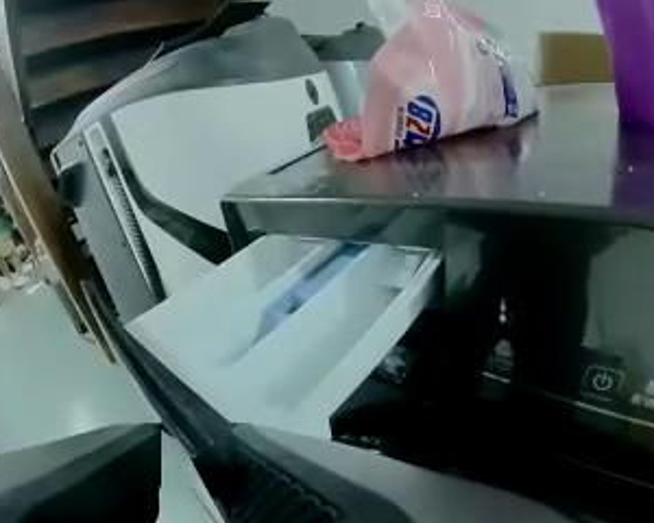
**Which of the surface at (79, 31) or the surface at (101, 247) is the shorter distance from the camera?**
surface at (101, 247)

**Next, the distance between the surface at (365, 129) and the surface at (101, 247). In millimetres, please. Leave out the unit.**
723

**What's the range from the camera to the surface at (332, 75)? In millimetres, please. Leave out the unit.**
1012

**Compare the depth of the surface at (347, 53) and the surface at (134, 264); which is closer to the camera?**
surface at (134, 264)

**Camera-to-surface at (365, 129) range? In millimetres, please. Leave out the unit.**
282

